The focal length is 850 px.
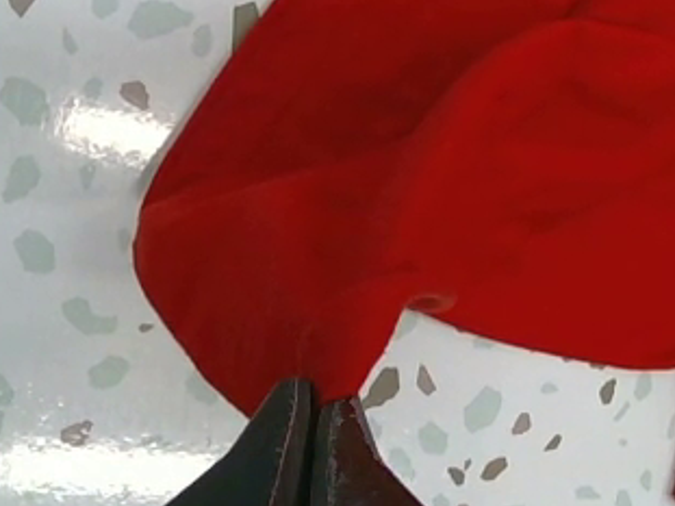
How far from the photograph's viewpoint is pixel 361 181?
1.052ft

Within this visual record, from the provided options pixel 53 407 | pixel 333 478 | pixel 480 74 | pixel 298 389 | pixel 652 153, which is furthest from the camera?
pixel 652 153

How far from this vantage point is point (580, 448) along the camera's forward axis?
383mm

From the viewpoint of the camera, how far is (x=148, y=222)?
11.68 inches

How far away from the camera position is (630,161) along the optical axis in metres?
0.362

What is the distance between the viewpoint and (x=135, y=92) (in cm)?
29.5

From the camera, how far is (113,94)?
0.292 m

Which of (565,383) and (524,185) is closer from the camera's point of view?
(524,185)

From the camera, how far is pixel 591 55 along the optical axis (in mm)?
339

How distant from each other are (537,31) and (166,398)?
7.94 inches

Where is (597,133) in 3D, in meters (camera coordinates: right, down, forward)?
(0.110, -0.050, 0.354)

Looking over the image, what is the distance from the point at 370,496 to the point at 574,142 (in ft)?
0.936

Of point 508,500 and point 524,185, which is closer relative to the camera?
point 524,185

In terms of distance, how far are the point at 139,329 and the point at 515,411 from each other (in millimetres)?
167

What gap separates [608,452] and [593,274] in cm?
8.6

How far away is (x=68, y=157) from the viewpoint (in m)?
0.288

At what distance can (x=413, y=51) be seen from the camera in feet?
1.093

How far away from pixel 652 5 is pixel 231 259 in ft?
0.705

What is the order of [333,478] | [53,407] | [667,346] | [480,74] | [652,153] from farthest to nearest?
[667,346] > [652,153] > [480,74] > [53,407] > [333,478]

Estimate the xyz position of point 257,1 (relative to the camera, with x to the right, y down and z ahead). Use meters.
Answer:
(-0.029, -0.091, 0.309)

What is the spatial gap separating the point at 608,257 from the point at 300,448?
0.296 metres

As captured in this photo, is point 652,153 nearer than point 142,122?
No

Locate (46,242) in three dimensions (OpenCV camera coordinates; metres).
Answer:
(-0.098, -0.004, 0.287)
